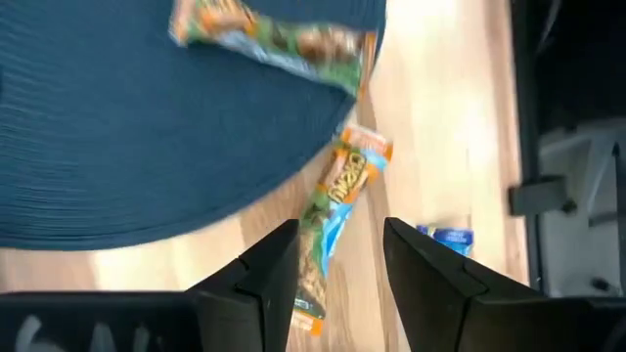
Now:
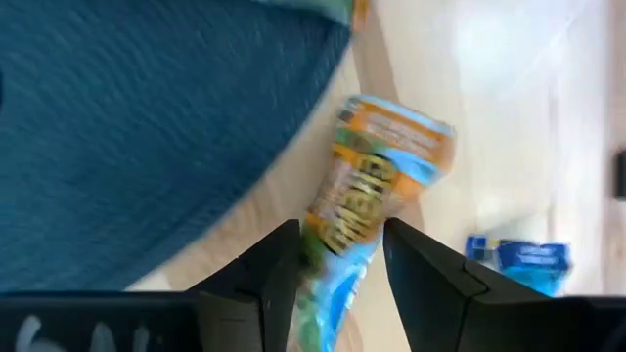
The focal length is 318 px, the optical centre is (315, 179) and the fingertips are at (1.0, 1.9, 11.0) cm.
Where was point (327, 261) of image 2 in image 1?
[331, 205]
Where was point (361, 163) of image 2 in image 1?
[350, 157]
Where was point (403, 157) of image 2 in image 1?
[370, 154]
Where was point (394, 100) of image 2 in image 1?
[372, 127]
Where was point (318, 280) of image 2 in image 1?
[326, 217]
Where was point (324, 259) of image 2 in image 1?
[329, 204]
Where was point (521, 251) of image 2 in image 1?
[448, 234]
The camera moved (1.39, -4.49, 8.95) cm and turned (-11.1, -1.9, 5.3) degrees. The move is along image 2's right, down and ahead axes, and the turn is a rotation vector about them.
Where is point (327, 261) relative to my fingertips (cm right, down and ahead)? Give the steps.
In image 1: (331, 205)
Lens distortion: small
With the camera's turn undone = (331, 205) rotated by (11.1, 1.9, -5.3) degrees = (341, 141)
Disparity in y = 141 - 261 = -120 px
Pixels from centre = 141 - 179 = -38 px
Depth = (focal length × move down - pixels from centre × move ahead) / disparity = (318 × (-4.49) - (-38) × 8.95) / (-120) = (-1427.82 - (-340.1)) / (-120) = -1087.72 / (-120) = 9.1 cm
Right of the camera = (x - centre x) × depth / focal length = (327 - 315) × 9.1 / 318 = 0.3 cm
Down from the camera = (y - centre y) × depth / focal length = (261 - 179) × 9.1 / 318 = 2.3 cm
From the fingertips = (right, down, depth) - fingertips = (0.3, 2.3, 9.1) - (1.0, 1.9, 11.0) = (-0.7, 0.4, -1.9) cm
Between the fingers? yes
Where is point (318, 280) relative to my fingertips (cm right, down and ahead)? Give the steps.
In image 1: (326, 217)
Lens distortion: small
With the camera's turn undone = (326, 217) rotated by (11.1, 1.9, -5.3) degrees = (337, 154)
Disparity in y = 154 - 280 = -126 px
Pixels from centre = 154 - 179 = -25 px
Depth = (focal length × move down - pixels from centre × move ahead) / disparity = (318 × (-4.49) - (-25) × 8.95) / (-126) = (-1427.82 - (-223.75)) / (-126) = -1204.07 / (-126) = 9.6 cm
Right of the camera = (x - centre x) × depth / focal length = (318 - 315) × 9.6 / 318 = 0.1 cm
Down from the camera = (y - centre y) × depth / focal length = (280 - 179) × 9.6 / 318 = 3.0 cm
From the fingertips = (right, down, depth) - fingertips = (0.1, 3.0, 9.6) - (1.0, 1.9, 11.0) = (-0.9, 1.1, -1.4) cm
Between the fingers? yes
